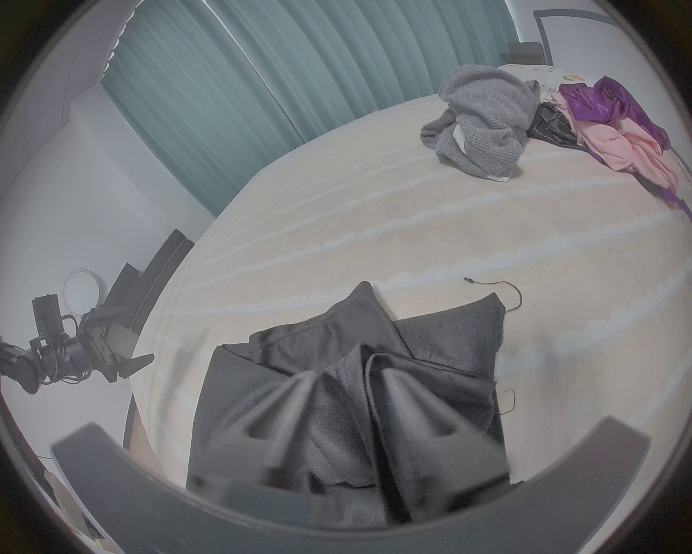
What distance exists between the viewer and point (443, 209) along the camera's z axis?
0.178 metres

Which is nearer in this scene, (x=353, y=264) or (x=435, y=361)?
(x=435, y=361)

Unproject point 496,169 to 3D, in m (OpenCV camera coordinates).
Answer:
(0.167, -0.119, 0.154)

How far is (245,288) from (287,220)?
0.150 meters

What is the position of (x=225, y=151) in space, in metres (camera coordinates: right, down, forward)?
(-1.104, -1.146, 1.318)

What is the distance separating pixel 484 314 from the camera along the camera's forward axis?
9.8cm

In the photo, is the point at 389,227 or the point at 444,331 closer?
the point at 444,331

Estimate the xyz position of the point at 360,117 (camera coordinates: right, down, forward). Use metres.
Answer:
(0.101, -1.097, 1.043)

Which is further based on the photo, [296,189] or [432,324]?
[296,189]

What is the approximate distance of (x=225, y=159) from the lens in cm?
138.7

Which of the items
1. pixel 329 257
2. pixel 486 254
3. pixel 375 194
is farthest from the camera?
pixel 375 194

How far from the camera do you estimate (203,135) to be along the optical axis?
116.8 cm

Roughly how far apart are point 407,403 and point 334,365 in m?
0.065

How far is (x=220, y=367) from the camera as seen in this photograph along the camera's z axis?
0.182 m

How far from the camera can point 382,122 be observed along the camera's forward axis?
0.550 meters

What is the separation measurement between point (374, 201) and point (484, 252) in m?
0.157

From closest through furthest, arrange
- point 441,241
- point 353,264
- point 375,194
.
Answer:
point 441,241 → point 353,264 → point 375,194

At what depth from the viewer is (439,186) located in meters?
0.202

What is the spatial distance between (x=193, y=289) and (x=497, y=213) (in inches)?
24.09

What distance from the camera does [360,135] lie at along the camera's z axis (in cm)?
53.7

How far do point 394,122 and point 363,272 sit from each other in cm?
60.5

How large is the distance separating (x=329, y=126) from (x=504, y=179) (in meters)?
1.399

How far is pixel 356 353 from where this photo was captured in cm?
11.6
